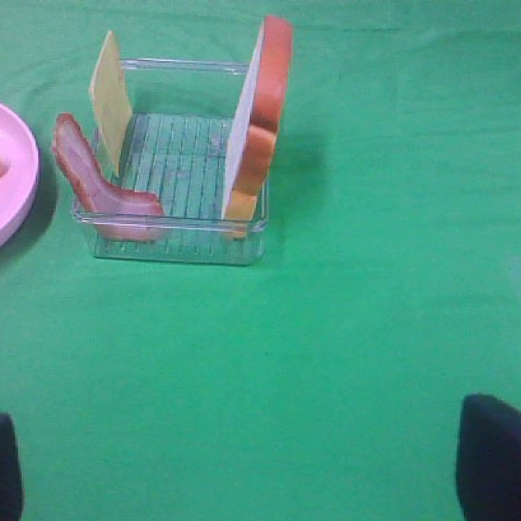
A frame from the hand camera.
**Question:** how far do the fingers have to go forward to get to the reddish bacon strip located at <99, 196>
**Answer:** 343 millimeters

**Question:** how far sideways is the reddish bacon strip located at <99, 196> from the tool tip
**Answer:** Left by 84 millimeters

